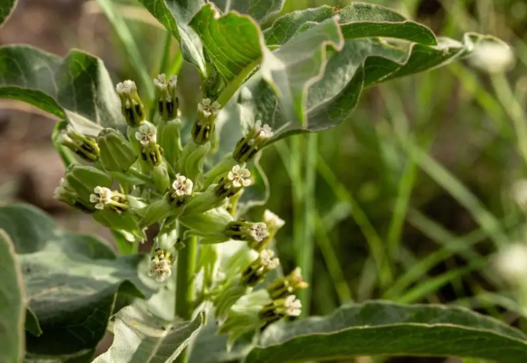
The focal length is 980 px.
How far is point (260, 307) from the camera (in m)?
0.23
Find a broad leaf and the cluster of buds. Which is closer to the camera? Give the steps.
Broad leaf: at (351, 62), depth ≈ 23.1 cm
Cluster of buds: at (184, 202), depth ≈ 20.5 cm
Comparison: 20.5 < 23.1
Answer: cluster of buds
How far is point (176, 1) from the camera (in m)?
0.20
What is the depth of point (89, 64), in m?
0.23
